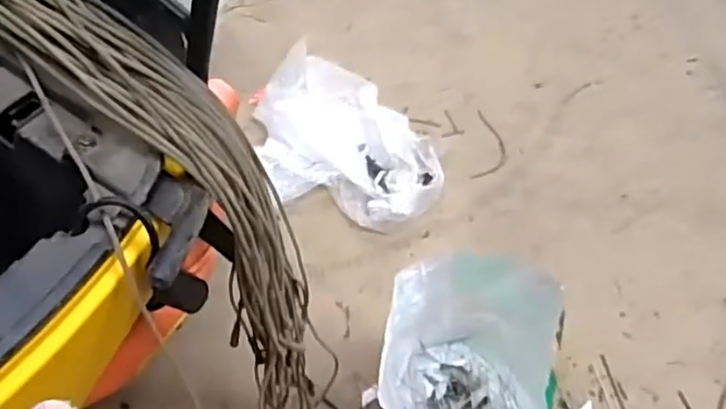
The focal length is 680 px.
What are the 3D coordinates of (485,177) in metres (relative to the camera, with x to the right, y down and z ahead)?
(0.217, -0.050, 1.233)

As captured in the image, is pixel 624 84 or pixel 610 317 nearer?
pixel 610 317

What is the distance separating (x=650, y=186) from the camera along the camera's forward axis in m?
1.220

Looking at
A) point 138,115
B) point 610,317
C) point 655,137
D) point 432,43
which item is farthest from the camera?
point 432,43

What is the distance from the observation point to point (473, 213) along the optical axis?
3.873 ft

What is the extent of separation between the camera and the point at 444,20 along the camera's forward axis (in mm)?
1628

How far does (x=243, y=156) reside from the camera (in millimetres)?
537

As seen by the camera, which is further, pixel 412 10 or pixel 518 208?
pixel 412 10

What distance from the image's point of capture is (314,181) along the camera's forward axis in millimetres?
1191

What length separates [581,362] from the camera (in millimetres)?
992

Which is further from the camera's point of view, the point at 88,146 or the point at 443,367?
the point at 443,367

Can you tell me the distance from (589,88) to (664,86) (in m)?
0.143

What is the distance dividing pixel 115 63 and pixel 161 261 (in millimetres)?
151

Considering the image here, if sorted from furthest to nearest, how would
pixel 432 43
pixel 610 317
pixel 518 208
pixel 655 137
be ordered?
1. pixel 432 43
2. pixel 655 137
3. pixel 518 208
4. pixel 610 317

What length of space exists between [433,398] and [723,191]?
0.666 m

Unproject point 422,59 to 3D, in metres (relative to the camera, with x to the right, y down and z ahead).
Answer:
(0.127, -0.316, 1.462)

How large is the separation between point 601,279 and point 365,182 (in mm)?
409

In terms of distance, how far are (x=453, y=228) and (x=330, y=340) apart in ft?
0.958

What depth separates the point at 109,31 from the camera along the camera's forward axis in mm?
492

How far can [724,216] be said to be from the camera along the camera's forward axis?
118.0 centimetres

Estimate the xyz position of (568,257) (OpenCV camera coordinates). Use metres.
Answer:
(0.315, 0.079, 1.083)

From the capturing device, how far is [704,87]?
139.5 centimetres

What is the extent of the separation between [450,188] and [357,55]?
446 millimetres
